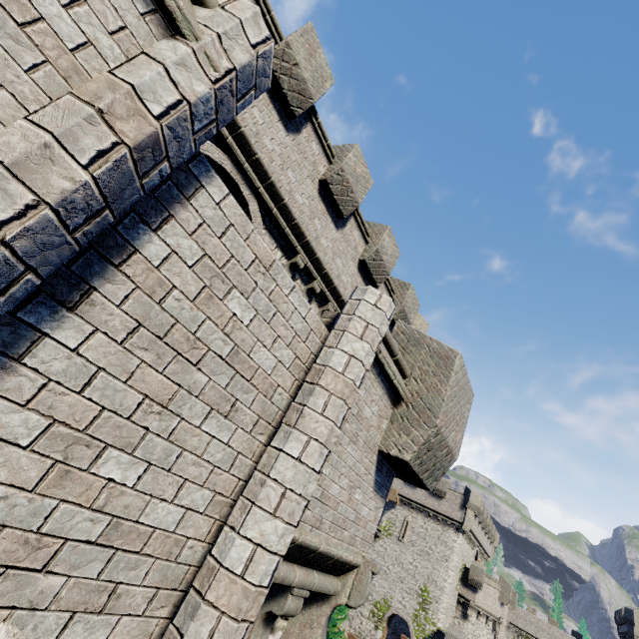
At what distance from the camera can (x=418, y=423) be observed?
435 centimetres

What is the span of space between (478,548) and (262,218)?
49757 mm

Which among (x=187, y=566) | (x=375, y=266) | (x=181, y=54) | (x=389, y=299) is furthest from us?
(x=375, y=266)

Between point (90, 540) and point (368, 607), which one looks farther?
point (368, 607)

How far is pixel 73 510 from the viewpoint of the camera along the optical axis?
2.06 metres

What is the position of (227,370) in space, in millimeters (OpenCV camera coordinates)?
(-831, 463, 2875)

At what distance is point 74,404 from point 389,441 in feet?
11.9

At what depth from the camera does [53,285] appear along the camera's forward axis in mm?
1889

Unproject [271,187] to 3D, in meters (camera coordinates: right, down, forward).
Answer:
(-1.18, -3.24, 7.82)

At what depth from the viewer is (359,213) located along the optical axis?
35.7ft

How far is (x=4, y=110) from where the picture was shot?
4.48 ft

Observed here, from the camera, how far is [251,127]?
23.6 ft

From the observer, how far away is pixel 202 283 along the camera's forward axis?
262 cm

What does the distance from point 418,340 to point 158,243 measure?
4.14m

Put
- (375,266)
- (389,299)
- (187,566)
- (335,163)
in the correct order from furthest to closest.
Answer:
1. (375,266)
2. (335,163)
3. (389,299)
4. (187,566)

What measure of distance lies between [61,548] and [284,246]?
7.62 m

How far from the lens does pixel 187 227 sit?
8.15 ft

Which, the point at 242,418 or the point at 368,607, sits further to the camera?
the point at 368,607

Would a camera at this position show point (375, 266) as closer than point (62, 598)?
No

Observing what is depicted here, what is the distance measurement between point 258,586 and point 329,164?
9.63 metres

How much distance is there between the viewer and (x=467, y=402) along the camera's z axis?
17.3 feet

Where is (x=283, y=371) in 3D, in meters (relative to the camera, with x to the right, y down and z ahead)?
(-0.39, 0.56, 3.42)

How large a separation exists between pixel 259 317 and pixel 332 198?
284 inches
